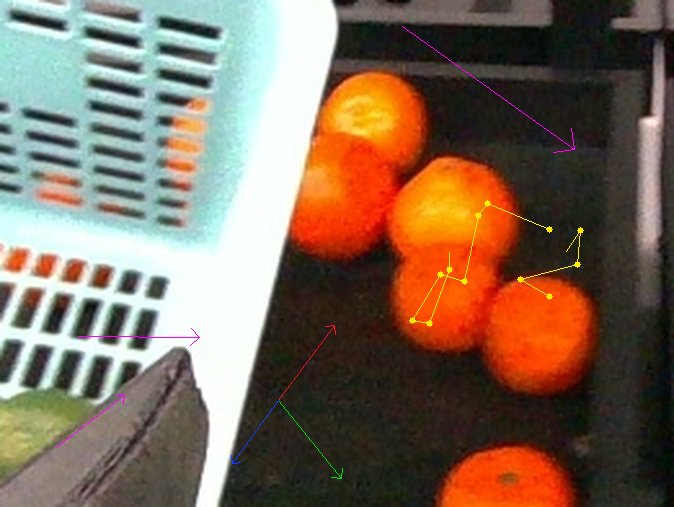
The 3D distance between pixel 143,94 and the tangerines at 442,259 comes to 221 millimetres.
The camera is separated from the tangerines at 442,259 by 614 millimetres.
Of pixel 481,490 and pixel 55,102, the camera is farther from pixel 481,490.
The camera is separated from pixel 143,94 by 466 millimetres.
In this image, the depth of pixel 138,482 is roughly 96 millimetres.
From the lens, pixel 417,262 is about 608 millimetres away.
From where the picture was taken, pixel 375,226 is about 659 millimetres away.
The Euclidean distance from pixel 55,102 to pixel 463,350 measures 291 millimetres.
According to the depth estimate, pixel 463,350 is 644 millimetres from the camera.
